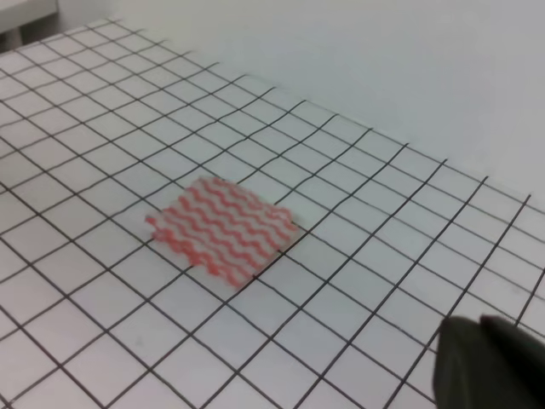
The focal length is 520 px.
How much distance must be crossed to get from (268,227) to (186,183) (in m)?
0.102

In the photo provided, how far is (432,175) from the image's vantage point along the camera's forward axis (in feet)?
1.917

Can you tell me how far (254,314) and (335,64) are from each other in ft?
1.152

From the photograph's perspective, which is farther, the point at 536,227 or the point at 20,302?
the point at 536,227

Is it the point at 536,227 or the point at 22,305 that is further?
the point at 536,227

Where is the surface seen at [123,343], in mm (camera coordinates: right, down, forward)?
(-101, 89, 375)

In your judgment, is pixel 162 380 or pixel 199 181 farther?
pixel 199 181

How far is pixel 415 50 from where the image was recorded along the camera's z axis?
0.557 meters

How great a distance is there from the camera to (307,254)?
1.522 feet

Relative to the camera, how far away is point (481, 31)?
0.508m

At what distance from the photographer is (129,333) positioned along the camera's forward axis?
0.380 m

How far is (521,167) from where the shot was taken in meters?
0.562

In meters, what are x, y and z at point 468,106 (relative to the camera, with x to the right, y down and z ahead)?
(0.220, -0.120, 0.558)

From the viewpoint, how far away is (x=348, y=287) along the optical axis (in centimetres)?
44.7

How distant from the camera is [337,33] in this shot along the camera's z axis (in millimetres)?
596

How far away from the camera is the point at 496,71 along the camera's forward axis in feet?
1.711

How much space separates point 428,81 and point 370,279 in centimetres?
24.5

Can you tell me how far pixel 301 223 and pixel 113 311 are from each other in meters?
0.194

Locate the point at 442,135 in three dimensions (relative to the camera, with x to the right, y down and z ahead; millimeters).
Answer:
(204, -96, 593)

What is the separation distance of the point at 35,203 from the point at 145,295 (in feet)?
0.489

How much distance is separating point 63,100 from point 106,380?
35.9cm
